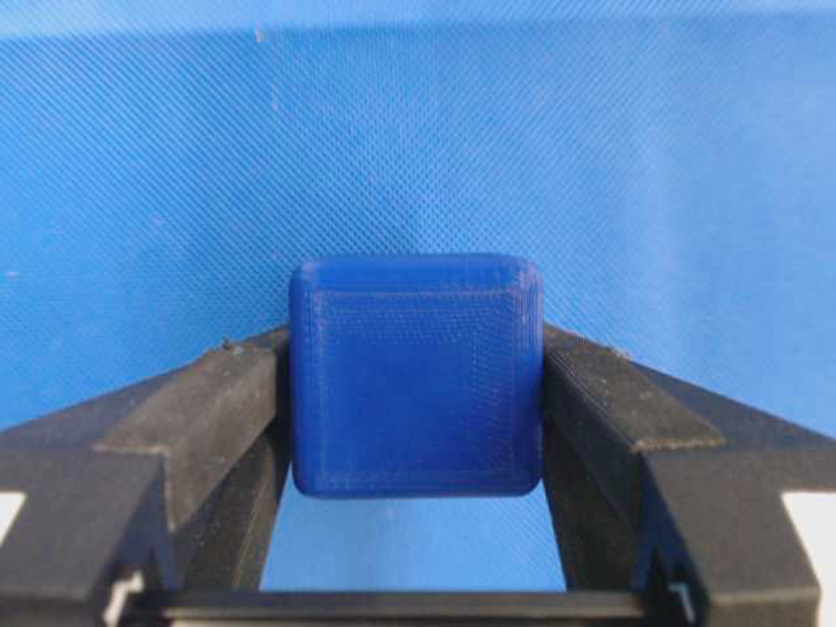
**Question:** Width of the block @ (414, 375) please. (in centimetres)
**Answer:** about 3.9 centimetres

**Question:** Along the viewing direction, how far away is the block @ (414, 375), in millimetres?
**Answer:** about 128 millimetres

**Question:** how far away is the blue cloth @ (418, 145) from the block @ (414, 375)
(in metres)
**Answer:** about 0.069 metres

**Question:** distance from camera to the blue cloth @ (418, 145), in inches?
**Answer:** about 7.1 inches

